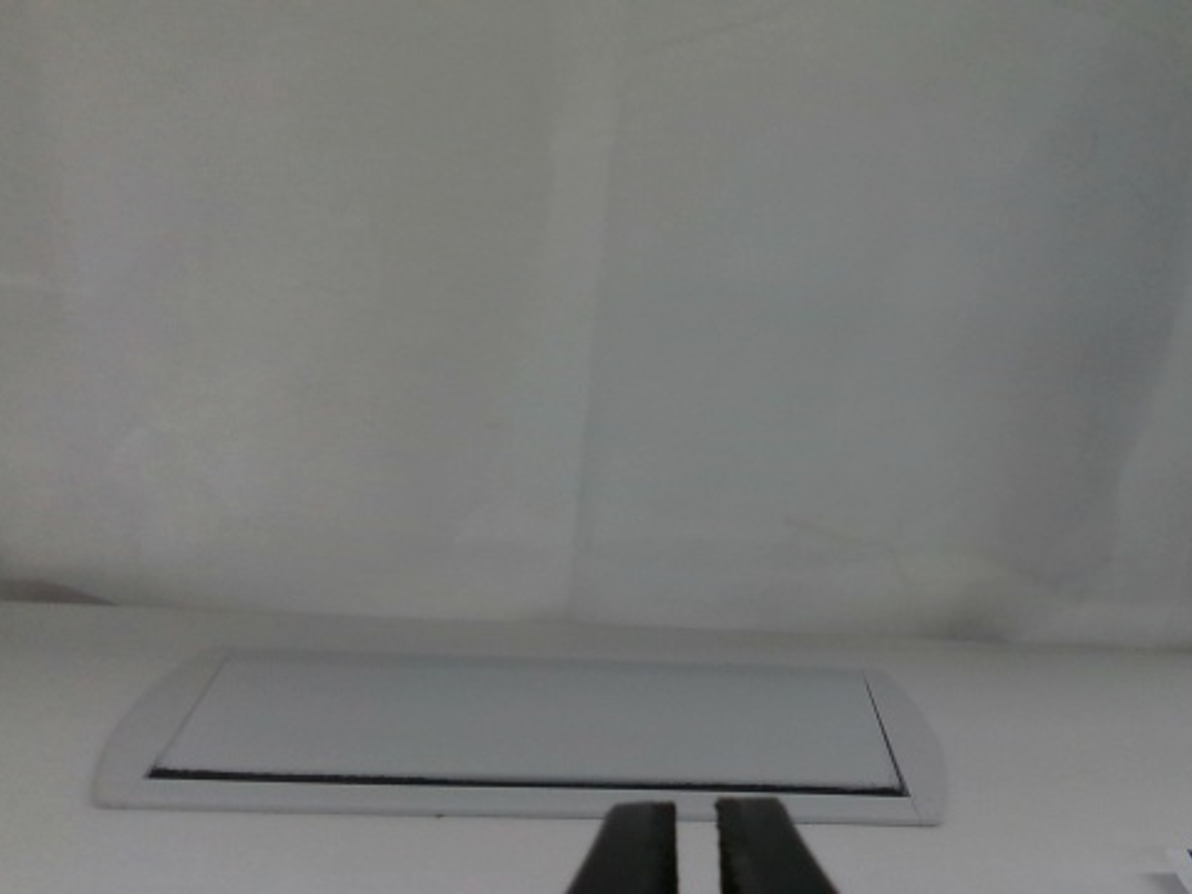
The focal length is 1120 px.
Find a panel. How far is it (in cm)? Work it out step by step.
Pixel: (527, 736)
Edges: (121, 726), (938, 747)
Span in pixels = √((938 − 121)² + (747 − 726)²) = 817 px
Real span ≈ 34.7 cm
Distance = focal length × real span ÷ span in pixels = 1120 × 34.7 ÷ 817 = 47.6 cm
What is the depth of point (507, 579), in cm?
58.4
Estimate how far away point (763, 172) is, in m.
0.514
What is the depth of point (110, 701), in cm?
49.0
